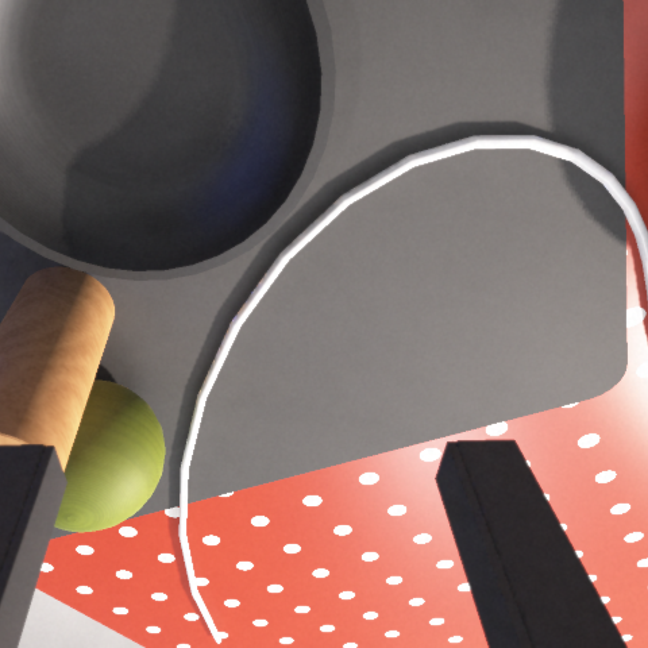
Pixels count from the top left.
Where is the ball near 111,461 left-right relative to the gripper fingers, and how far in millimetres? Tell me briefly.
It comes to 42 millimetres to the left.
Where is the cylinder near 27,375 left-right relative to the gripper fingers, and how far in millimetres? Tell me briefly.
It comes to 54 millimetres to the left.
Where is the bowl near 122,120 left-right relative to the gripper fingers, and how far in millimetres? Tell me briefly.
It comes to 32 millimetres to the left.
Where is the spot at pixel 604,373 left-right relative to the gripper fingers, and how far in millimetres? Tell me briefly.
It comes to 128 millimetres to the right.
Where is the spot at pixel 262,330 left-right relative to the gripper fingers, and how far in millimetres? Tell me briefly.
It comes to 4 millimetres to the right.
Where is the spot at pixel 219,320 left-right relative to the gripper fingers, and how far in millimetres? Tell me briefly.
It comes to 10 millimetres to the left.
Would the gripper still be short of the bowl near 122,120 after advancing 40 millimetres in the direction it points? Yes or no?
yes
